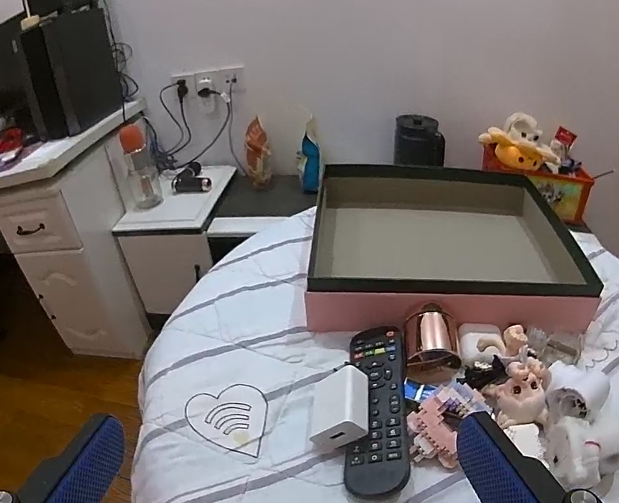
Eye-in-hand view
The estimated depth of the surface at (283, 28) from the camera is 3.6 feet.
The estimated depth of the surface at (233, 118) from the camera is 4.2 feet.
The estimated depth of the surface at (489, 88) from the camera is 3.7 feet.
